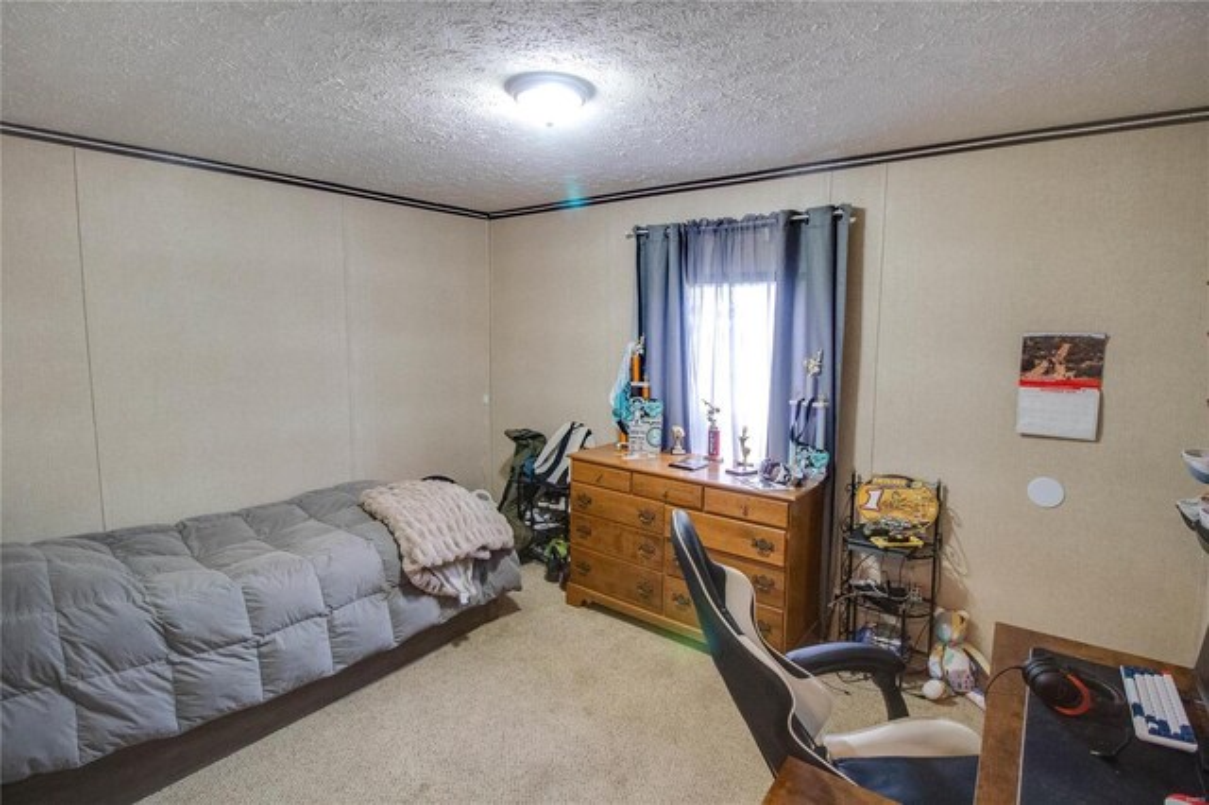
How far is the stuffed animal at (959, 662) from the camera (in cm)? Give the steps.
Opposite edges: (954, 610), (939, 699)
Actual span ≈ 38.5 cm
Span in the image = √((954 − 939)² + (699 − 610)²) = 90 px
Focal length ≈ 610 px
Depth = focal length × actual span ÷ span in the image = 610 × 38.5 ÷ 90 = 260.9 cm
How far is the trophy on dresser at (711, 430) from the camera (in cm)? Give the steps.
Opposite edges: (711, 401), (715, 462)
Actual span ≈ 32.6 cm
Span in the image = √((715 − 711)² + (462 − 401)²) = 61 px
Depth = focal length × actual span ÷ span in the image = 610 × 32.6 ÷ 61 = 326.0 cm
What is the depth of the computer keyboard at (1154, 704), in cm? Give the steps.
Opposite edges: (1121, 666), (1196, 751)
Actual span ≈ 23.2 cm
Span in the image = √((1196 − 1121)² + (751 − 666)²) = 113 px
Depth = focal length × actual span ÷ span in the image = 610 × 23.2 ÷ 113 = 125.2 cm
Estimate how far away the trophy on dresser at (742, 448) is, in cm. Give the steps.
Opposite edges: (748, 426), (732, 475)
Actual span ≈ 25.9 cm
Span in the image = √((748 − 732)² + (475 − 426)²) = 52 px
Depth = focal length × actual span ÷ span in the image = 610 × 25.9 ÷ 52 = 303.8 cm
